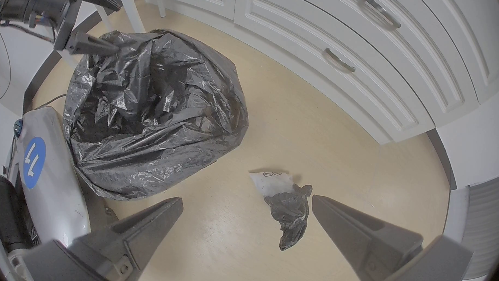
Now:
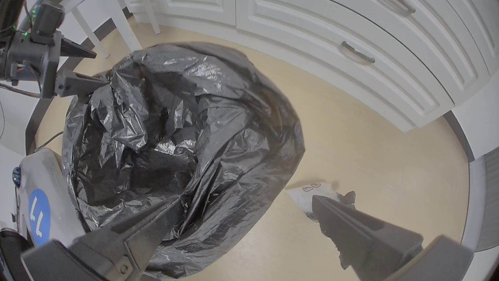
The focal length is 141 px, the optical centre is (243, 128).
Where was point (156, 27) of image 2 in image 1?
[162, 10]
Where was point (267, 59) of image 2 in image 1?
[257, 55]
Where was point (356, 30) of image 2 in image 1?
[340, 38]
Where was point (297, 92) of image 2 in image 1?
[278, 89]
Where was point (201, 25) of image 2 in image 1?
[203, 15]
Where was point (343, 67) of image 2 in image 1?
[325, 72]
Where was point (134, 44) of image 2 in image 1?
[138, 25]
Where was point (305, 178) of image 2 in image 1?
[269, 166]
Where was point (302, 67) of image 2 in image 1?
[289, 67]
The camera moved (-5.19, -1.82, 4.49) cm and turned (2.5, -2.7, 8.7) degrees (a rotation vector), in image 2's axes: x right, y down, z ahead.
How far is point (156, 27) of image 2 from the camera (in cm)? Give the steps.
Same point in image 1: (162, 10)
Lens distortion: too large to triangulate
Depth ≈ 54.3 cm
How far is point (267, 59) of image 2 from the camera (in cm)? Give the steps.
Same point in image 1: (257, 55)
Lens distortion: too large to triangulate
Depth ≈ 49.3 cm
